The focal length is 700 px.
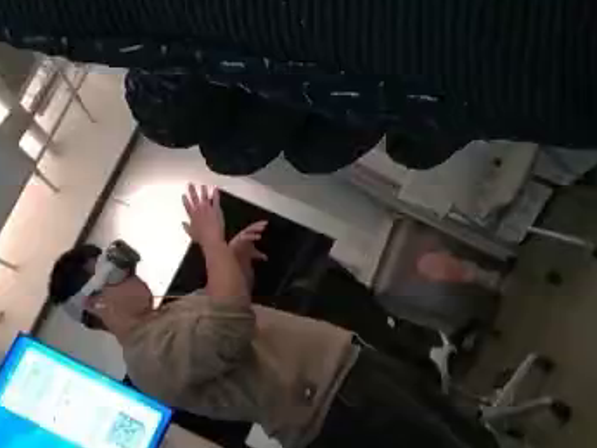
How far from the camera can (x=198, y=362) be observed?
1318 mm

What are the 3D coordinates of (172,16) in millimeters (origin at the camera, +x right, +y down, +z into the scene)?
(-14, -23, 77)

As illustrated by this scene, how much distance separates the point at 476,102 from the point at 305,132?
6.3 cm

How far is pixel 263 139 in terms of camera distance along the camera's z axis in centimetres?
12.7

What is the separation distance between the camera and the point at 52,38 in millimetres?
84

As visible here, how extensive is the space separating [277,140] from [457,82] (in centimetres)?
6.3

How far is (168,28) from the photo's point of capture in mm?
78

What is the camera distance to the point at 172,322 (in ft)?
4.454

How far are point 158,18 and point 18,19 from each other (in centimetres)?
2.0

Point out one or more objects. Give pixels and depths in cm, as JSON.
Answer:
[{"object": "person", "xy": [241, 346], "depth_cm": 134.1}]

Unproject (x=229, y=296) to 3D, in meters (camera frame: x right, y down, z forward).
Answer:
(-0.135, 0.141, 1.338)

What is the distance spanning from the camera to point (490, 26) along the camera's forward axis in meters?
0.065

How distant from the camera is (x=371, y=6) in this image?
0.227 ft

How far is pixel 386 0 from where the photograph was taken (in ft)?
0.224
